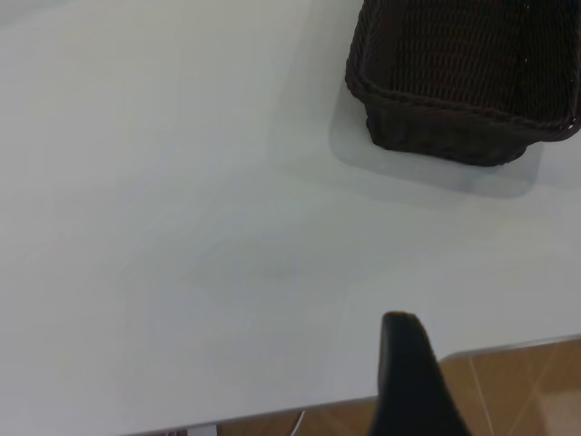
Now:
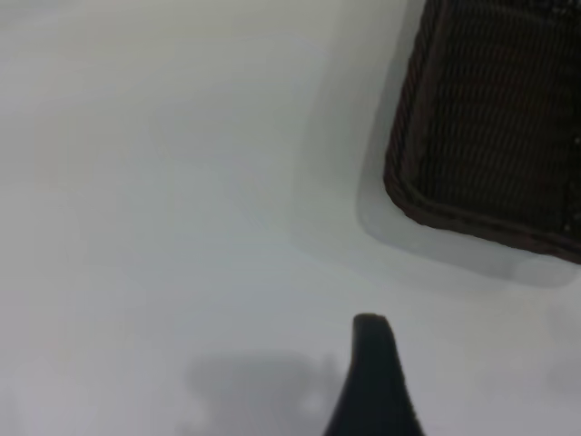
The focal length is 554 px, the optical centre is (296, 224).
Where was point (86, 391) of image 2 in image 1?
[78, 293]
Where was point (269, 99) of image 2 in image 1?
[251, 59]
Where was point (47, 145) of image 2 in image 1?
[57, 98]
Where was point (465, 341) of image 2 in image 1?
[432, 244]
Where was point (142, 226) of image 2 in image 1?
[136, 158]
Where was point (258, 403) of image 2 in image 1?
[239, 301]
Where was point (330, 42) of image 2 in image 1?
[304, 16]
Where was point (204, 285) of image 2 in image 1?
[191, 204]
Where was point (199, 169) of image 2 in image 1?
[189, 112]
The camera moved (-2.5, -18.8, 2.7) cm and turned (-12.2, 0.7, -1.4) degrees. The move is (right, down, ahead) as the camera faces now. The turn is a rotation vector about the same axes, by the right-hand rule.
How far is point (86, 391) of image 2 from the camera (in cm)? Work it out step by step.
In image 1: (78, 293)
Lens distortion: small
Corrected for the turn = (78, 293) rotated by (12.2, -0.7, 1.4) degrees = (71, 169)
Disparity in y = 169 - 391 = -222 px
Pixels from centre = 169 - 224 = -55 px
Depth = (focal length × move down - pixels from centre × move ahead) / disparity = (554 × (-18.8) - (-55) × 2.7) / (-222) = (-10415.2 - (-148.5)) / (-222) = -10266.7 / (-222) = 46.2 cm
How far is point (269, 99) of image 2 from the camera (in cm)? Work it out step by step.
In image 1: (251, 59)
Lens distortion: small
Corrected for the turn = (251, 59) rotated by (12.2, -0.7, 1.4) degrees = (246, -82)
Disparity in y = -82 - 99 = -181 px
Pixels from centre = -82 - 224 = -306 px
Depth = (focal length × move down - pixels from centre × move ahead) / disparity = (554 × (-18.8) - (-306) × 2.7) / (-181) = (-10415.2 - (-826.2)) / (-181) = -9589 / (-181) = 53.0 cm
